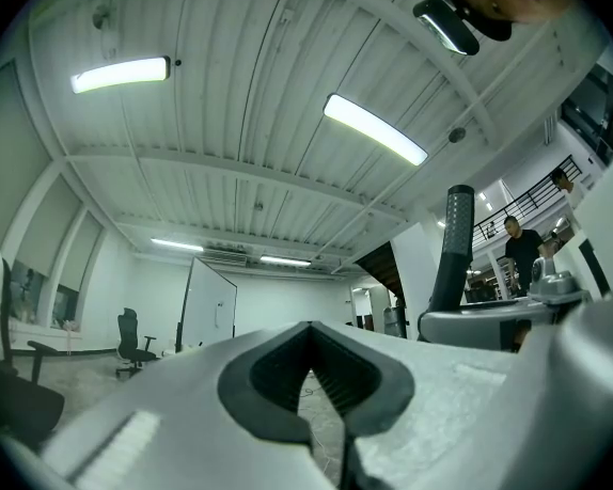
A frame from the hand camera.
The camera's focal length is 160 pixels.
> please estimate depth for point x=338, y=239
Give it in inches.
138.2 inches.
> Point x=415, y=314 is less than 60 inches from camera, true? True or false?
False.
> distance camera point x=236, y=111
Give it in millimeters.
1178 millimeters.
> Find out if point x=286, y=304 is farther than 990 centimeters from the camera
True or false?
False.
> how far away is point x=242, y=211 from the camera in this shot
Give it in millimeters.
2533 millimeters.
